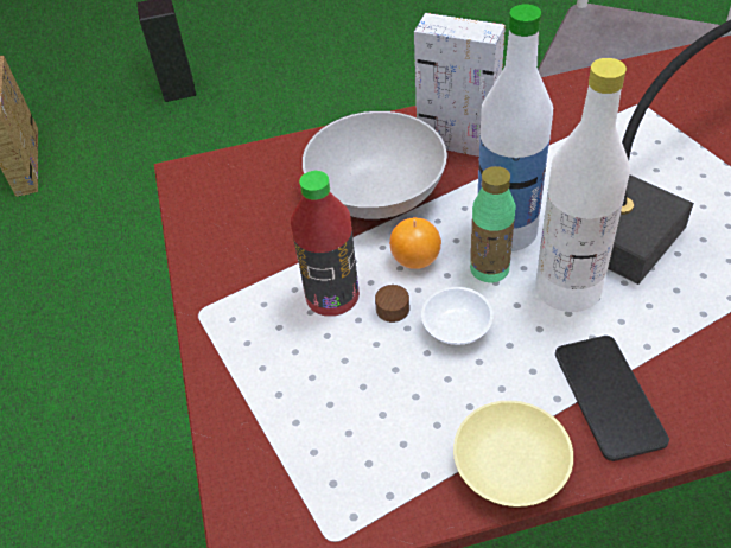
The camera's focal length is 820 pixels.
The camera depth at the bottle at (584,198) is 31.3 inches.
The bowl at (377,161) is at a depth of 43.5 inches.
The straight-line distance between the box at (456,76) and the bottle at (584,198) is 12.1 inches.
Point (17,267) sits 92.6 inches from the camera.
The range from the camera to point (661,507) is 68.9 inches.
